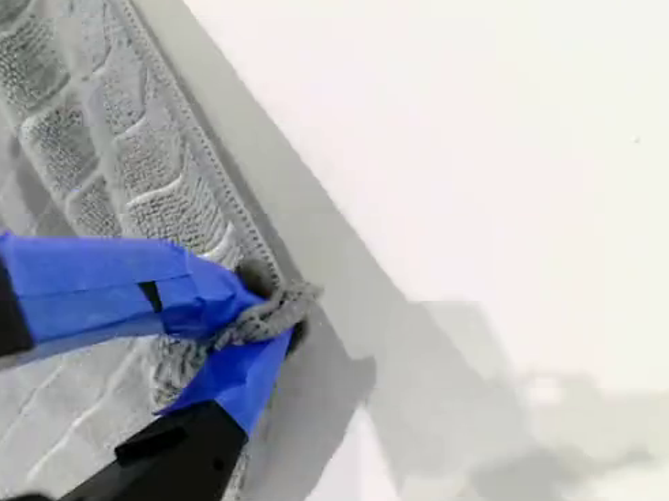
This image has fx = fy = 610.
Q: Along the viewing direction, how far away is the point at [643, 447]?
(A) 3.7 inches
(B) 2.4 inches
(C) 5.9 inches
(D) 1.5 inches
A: C
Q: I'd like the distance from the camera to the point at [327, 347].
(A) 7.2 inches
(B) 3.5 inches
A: A
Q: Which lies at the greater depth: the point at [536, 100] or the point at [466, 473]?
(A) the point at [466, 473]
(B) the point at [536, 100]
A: A
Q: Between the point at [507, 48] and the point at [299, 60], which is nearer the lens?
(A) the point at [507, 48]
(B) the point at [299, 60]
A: A
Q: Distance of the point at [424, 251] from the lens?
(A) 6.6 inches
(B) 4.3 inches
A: A
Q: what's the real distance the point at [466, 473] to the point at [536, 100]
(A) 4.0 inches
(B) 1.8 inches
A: A
